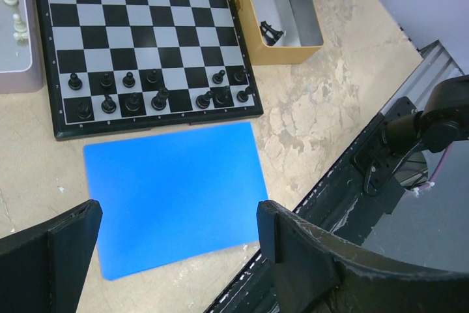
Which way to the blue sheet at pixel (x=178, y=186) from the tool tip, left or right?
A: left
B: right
A
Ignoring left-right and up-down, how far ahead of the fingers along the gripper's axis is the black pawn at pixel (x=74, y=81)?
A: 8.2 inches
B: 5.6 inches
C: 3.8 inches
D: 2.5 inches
A
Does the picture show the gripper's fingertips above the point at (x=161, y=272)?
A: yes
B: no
A
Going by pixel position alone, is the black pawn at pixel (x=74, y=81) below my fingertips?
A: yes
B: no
B
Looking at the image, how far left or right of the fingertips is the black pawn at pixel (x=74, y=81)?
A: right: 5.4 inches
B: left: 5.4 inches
B
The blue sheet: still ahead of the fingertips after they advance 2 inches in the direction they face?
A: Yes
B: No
A
